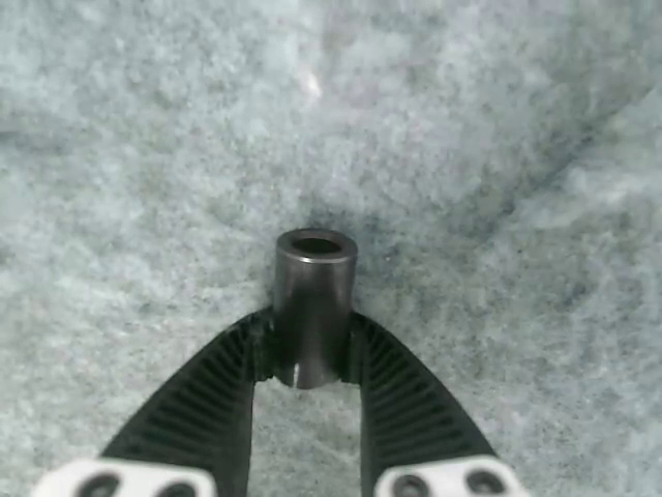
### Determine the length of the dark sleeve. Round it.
0.04 m.

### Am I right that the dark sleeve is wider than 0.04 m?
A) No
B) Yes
A

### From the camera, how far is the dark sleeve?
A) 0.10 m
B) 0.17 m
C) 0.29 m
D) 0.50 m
A

